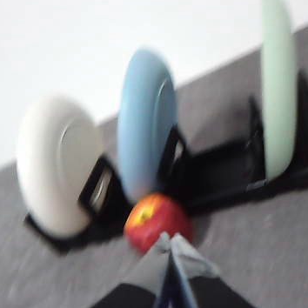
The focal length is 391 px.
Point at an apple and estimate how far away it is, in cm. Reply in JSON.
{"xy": [155, 221], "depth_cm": 40.8}
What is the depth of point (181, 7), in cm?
73.7
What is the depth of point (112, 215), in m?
0.561
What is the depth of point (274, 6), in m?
0.324
